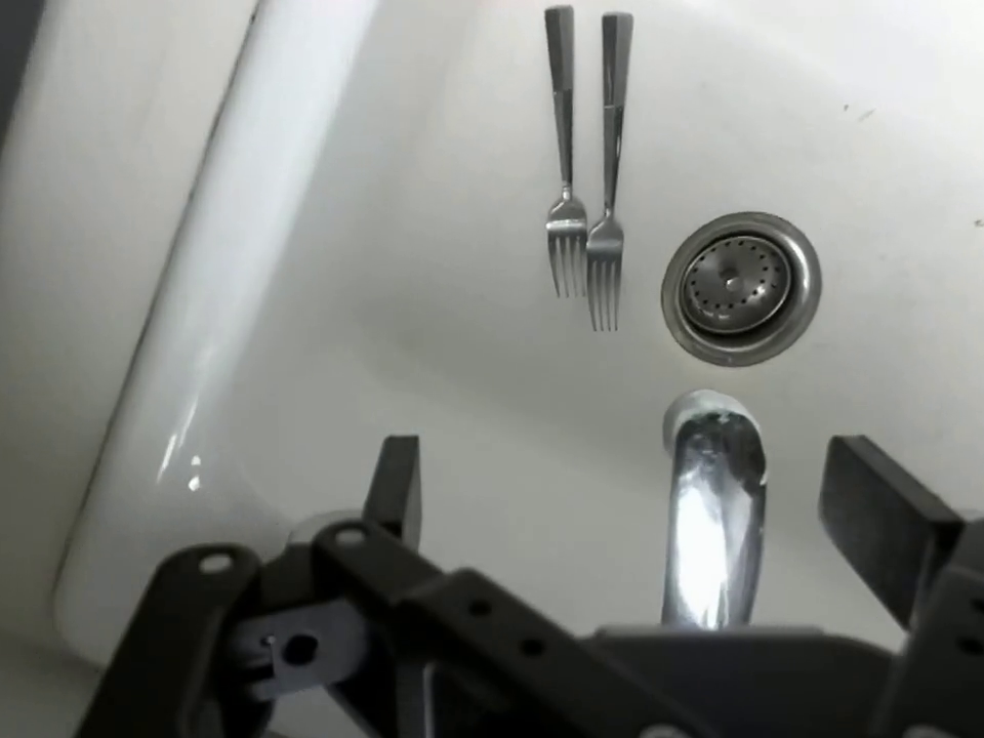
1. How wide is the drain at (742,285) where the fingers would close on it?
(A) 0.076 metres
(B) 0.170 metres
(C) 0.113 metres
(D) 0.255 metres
C
